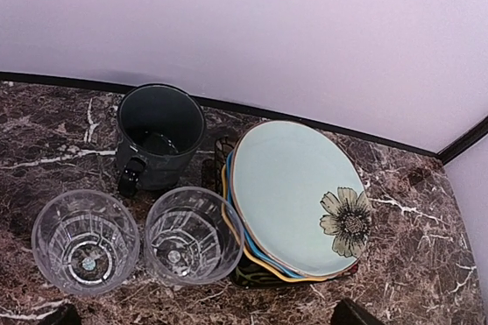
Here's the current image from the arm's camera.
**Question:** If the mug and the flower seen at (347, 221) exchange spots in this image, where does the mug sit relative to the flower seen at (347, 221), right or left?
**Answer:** Right

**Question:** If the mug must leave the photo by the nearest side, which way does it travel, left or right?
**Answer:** Left

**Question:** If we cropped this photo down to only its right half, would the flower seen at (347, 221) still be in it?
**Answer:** Yes

